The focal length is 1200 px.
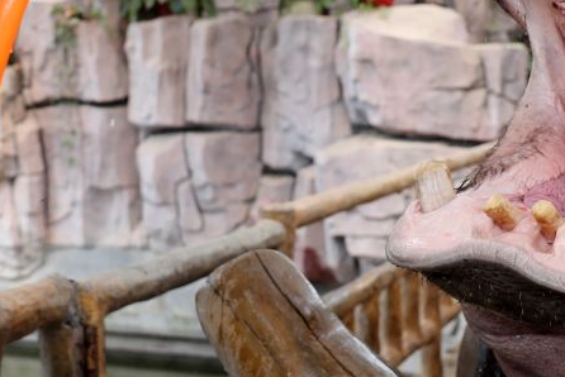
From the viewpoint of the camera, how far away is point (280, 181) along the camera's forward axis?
1098cm

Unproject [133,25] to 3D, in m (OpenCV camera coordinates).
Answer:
(-1.35, -1.47, 10.79)

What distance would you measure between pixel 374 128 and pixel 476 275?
899 centimetres

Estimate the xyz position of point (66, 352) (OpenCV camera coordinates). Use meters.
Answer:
(-0.44, 0.33, 2.39)

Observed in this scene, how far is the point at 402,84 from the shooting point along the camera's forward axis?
32.0 ft

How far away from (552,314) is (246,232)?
211cm

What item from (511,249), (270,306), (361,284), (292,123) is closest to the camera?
(511,249)

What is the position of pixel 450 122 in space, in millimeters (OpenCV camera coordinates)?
(1328, -529, 9713)

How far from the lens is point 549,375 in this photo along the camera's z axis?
1479mm

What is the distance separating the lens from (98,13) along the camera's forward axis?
11.0m

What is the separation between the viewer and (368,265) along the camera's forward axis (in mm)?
9726

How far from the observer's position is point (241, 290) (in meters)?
1.68

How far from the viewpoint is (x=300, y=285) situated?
1.69m

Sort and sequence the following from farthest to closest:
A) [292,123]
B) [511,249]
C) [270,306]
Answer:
[292,123], [270,306], [511,249]

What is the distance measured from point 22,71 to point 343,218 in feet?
12.4

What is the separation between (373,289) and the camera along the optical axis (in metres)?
3.80

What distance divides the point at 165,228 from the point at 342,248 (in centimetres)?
212

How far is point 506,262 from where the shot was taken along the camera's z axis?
1238 mm

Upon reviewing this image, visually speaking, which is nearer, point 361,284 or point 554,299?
point 554,299

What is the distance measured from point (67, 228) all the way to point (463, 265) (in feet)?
34.7

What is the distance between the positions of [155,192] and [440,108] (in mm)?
2856

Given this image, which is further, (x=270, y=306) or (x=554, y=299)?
(x=270, y=306)
